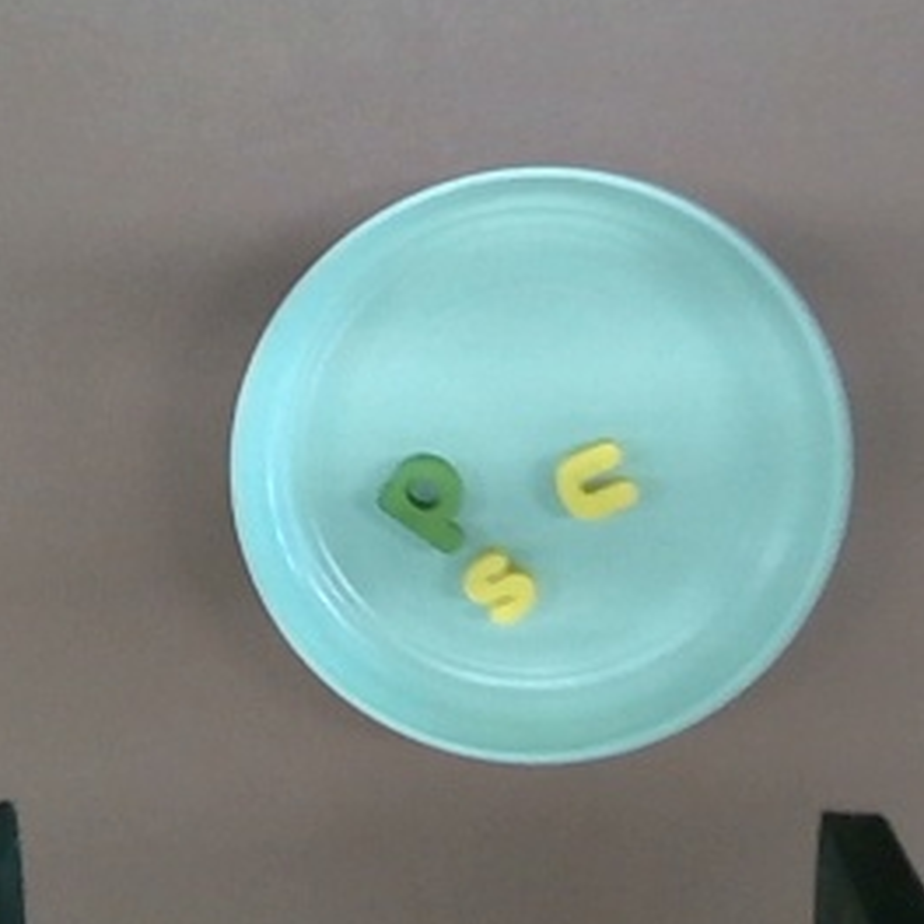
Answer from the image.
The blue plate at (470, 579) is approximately 19.9 centimeters in width.
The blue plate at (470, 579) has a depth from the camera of 46.3 centimeters.
